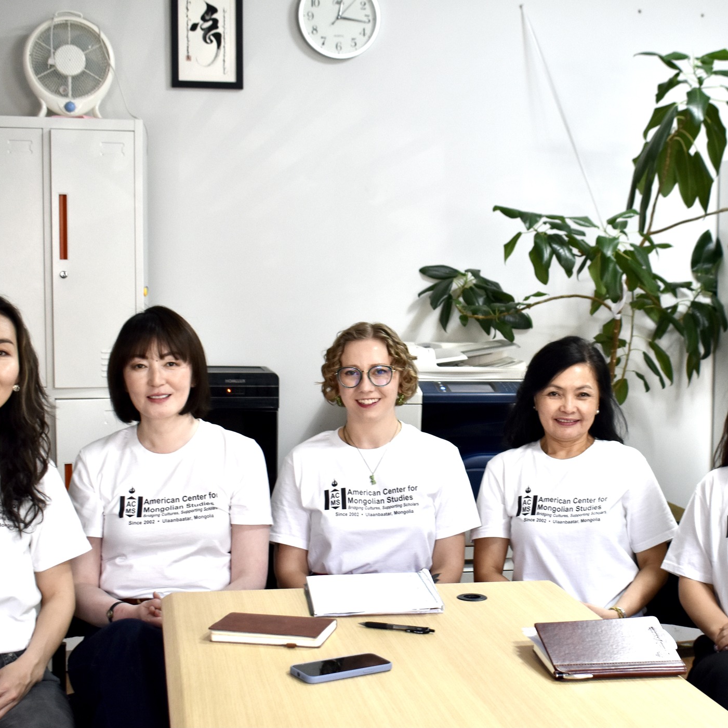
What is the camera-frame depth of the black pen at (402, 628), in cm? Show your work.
Edges: (360, 623), (434, 631)
True size across the line of sight ≈ 12.4 cm
Size in the image = √((434 - 360)² + (631 - 623)²) = 74 px
Focal length ≈ 840 px
Depth = focal length × true size / size in the image = 840 × 12.4 / 74 = 140.8 cm
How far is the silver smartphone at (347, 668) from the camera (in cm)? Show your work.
Edges: (293, 675), (387, 660)
True size across the line of sight ≈ 13.9 cm
Size in the image = √((387 - 293)² + (675 - 660)²) = 95 px
Depth = focal length × true size / size in the image = 840 × 13.9 / 95 = 122.9 cm
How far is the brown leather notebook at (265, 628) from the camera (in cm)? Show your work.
Edges: (210, 626), (331, 633)
True size across the line of sight ≈ 19.7 cm
Size in the image = √((331 - 210)² + (633 - 626)²) = 121 px
Depth = focal length × true size / size in the image = 840 × 19.7 / 121 = 136.8 cm
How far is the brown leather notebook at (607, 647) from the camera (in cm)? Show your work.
Edges: (534, 650), (676, 644)
True size across the line of sight ≈ 21.5 cm
Size in the image = √((676 - 534)² + (650 - 644)²) = 142 px
Depth = focal length × true size / size in the image = 840 × 21.5 / 142 = 127.2 cm
